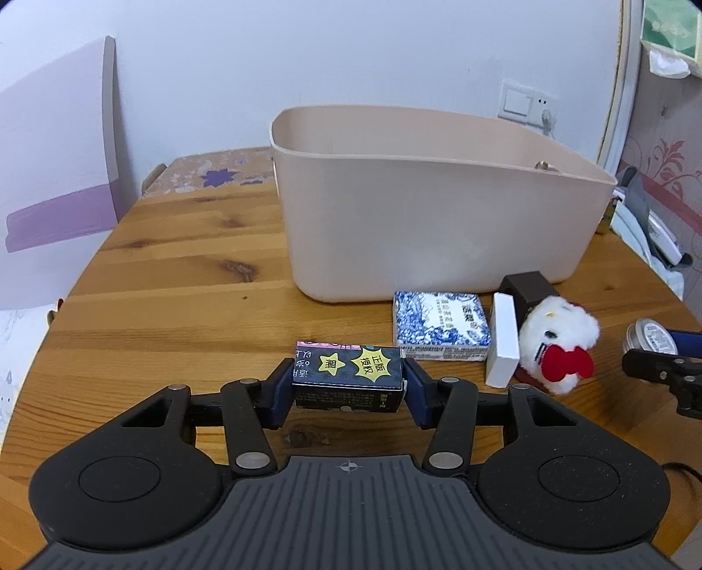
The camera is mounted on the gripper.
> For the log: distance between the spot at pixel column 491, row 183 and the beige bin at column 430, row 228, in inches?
1.9 inches
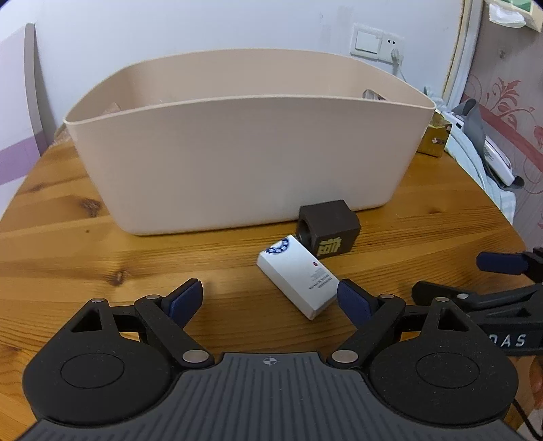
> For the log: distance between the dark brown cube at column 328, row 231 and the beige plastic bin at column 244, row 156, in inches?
3.1 inches
